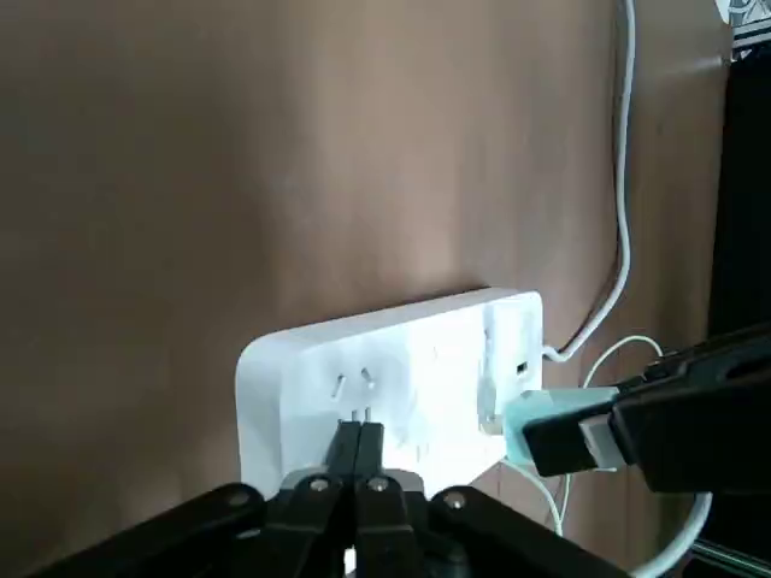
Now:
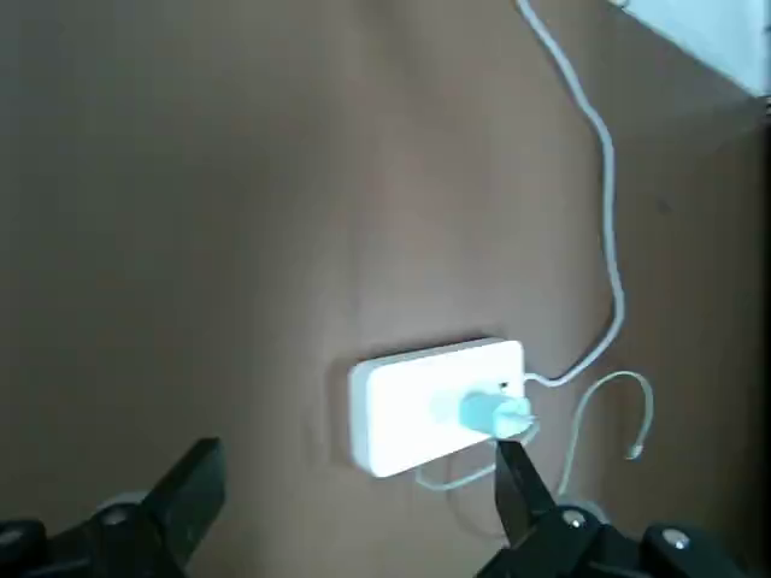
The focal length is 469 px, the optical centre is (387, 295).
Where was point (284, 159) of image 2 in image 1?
out of view
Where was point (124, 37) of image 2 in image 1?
out of view
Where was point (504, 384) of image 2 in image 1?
[521, 367]
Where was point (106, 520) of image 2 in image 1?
on the gripper
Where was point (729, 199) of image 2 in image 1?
[702, 139]
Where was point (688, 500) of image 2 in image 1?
hidden
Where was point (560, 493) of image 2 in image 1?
[560, 508]
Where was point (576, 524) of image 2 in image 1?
on the gripper
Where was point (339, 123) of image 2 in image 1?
out of view
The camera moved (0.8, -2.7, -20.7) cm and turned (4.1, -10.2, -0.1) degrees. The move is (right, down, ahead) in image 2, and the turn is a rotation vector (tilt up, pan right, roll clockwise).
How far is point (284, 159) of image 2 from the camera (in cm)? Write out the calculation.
In image 1: out of view, so can't triangulate
Depth ≈ 32.8 cm
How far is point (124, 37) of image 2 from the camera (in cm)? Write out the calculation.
In image 1: out of view, so can't triangulate
Depth ≈ 26.4 cm
